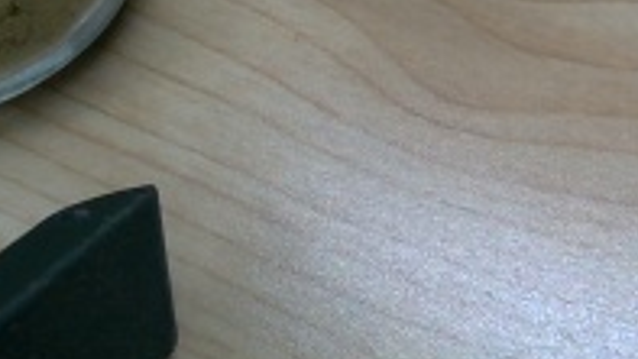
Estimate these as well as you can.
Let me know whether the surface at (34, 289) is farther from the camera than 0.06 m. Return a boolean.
true
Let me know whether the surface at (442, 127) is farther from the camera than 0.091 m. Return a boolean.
true
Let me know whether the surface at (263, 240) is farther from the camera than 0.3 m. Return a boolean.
false
